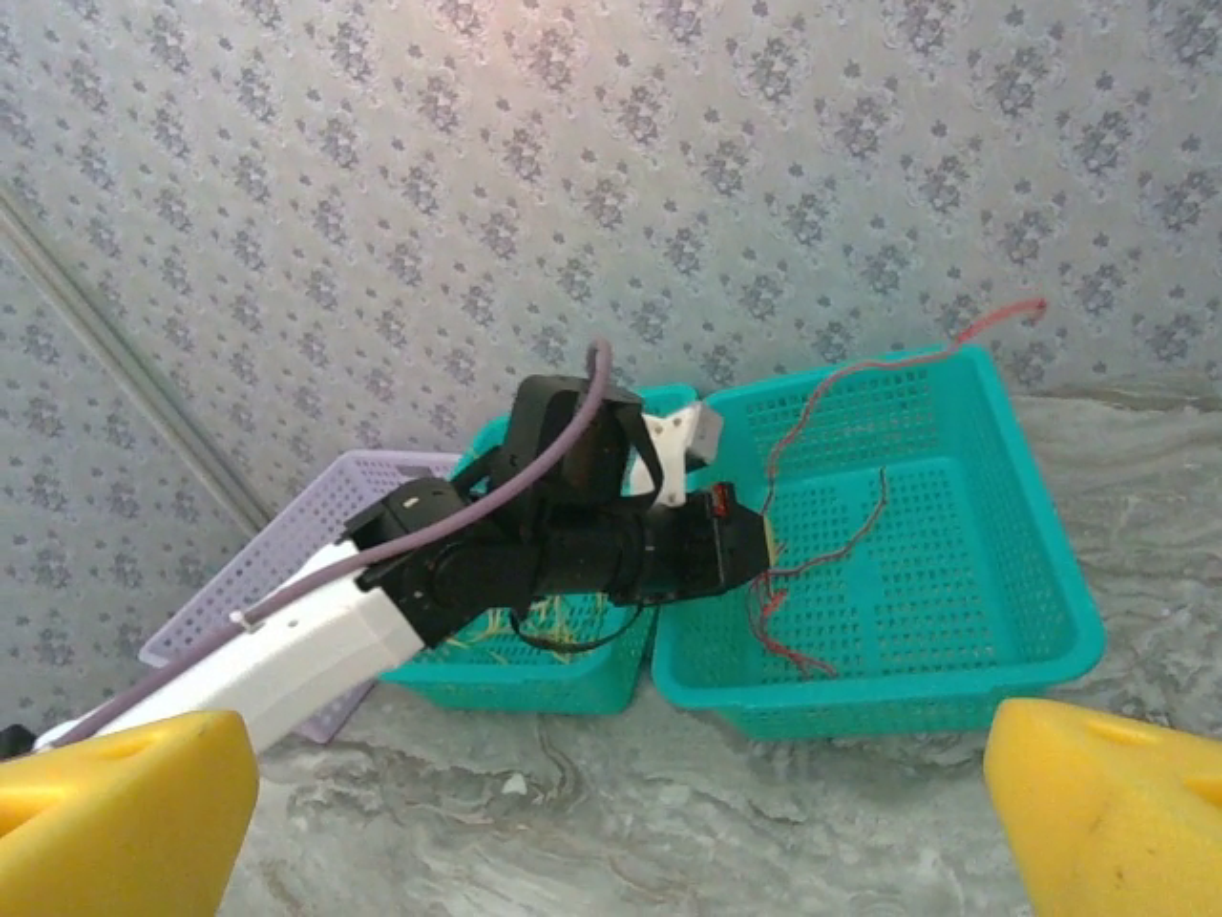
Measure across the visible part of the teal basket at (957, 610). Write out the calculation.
Actual span ≈ 28.1 cm
Edge pixels: (654, 661), (1048, 496)
Span in the image = √((1048 − 654)² + (661 − 496)²) = 427 px
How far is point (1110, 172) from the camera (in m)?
0.594
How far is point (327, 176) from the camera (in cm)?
74.0
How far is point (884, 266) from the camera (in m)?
0.680
